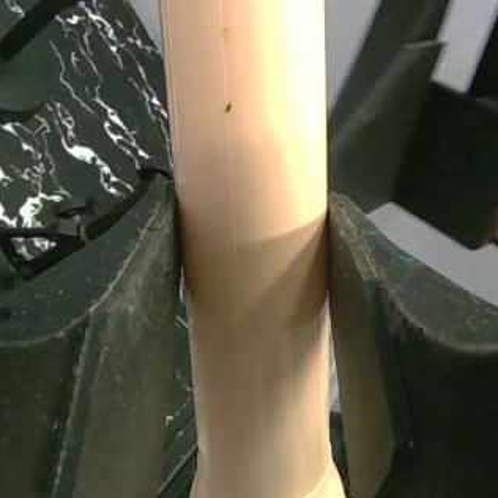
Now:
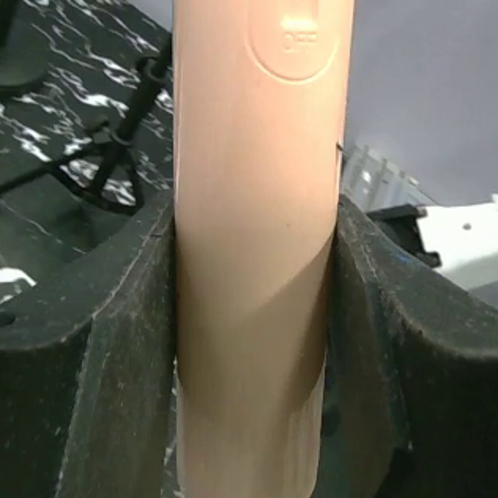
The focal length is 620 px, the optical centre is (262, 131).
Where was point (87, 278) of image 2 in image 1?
on the gripper
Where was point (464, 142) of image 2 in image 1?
hidden
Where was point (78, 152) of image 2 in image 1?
[34, 229]
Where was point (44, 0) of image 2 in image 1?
[75, 19]
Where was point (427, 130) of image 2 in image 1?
hidden
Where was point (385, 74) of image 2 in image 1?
hidden
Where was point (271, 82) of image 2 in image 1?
moved
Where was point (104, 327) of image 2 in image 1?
on the gripper
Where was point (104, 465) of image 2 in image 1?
on the gripper
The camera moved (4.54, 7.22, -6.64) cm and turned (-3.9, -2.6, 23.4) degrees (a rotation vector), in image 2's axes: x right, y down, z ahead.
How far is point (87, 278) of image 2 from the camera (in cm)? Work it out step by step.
In image 1: it moves with the camera, so can't triangulate
Depth ≈ 9.1 cm
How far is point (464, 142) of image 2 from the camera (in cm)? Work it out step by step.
In image 1: hidden, so can't triangulate
Depth ≈ 76.0 cm
